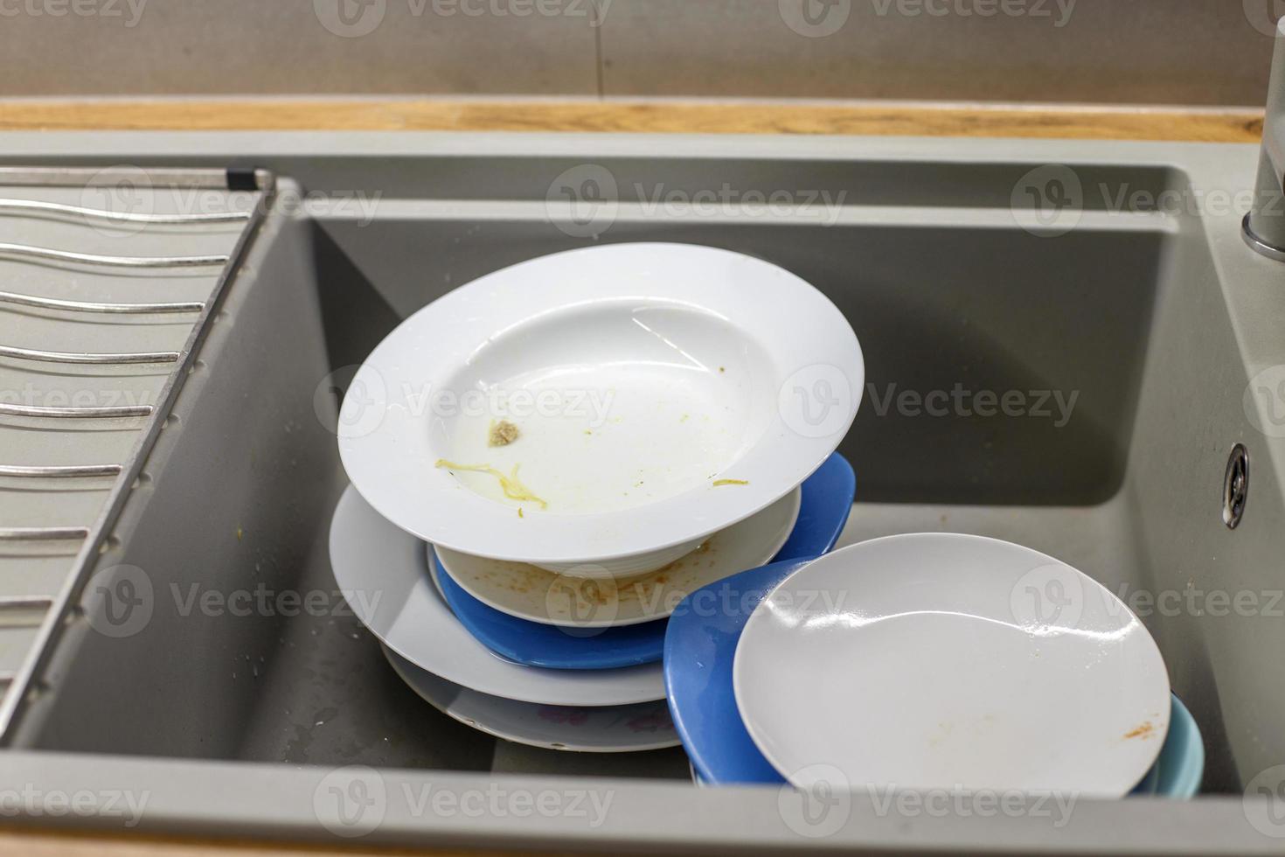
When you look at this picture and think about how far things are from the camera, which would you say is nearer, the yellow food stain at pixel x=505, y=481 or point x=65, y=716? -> Point x=65, y=716.
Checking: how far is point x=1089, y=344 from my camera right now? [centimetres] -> 86.8cm.
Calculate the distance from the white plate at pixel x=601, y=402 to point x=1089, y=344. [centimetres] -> 24.3cm.
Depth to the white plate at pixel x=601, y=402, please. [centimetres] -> 80.9cm.
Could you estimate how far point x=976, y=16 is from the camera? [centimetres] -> 89.3cm.
